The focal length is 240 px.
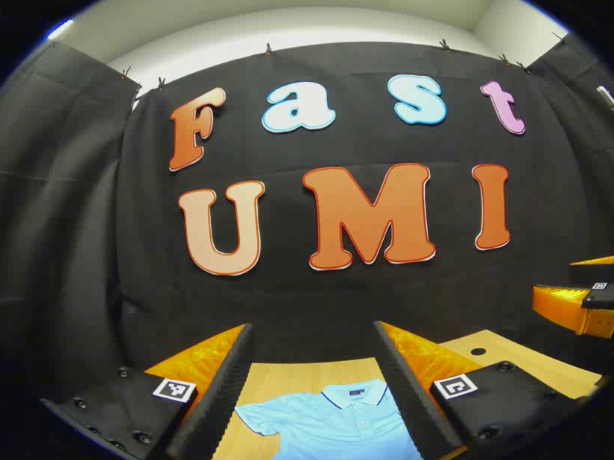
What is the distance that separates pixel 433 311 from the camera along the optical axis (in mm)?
627

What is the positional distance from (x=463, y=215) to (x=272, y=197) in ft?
1.95

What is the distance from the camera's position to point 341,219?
666mm

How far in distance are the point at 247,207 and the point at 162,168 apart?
20.21 inches

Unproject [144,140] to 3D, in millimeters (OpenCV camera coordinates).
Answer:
(-787, -490, 880)

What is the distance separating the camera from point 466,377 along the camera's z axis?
0.197ft

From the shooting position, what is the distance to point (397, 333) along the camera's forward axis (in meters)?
0.12

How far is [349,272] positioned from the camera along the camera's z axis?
0.67 m

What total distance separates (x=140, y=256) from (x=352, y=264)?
78.5 cm

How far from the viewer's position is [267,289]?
695mm

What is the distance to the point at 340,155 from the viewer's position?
697 millimetres

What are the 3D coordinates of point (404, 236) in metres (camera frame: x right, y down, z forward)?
(0.281, 0.021, 0.643)

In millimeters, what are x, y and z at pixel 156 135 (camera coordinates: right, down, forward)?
(-722, -514, 891)

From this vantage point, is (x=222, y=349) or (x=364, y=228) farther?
(x=364, y=228)

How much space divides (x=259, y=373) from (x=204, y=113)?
1168 mm

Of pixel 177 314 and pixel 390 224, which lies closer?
pixel 390 224

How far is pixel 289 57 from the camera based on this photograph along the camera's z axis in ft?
2.74

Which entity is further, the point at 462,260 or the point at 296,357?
the point at 296,357

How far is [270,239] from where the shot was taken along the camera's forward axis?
2.304ft

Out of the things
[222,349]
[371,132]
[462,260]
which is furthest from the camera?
[371,132]

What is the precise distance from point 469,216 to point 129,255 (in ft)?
3.99

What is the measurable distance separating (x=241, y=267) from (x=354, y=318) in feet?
1.28

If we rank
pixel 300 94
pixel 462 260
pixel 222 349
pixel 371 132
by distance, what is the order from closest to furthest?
1. pixel 222 349
2. pixel 462 260
3. pixel 371 132
4. pixel 300 94
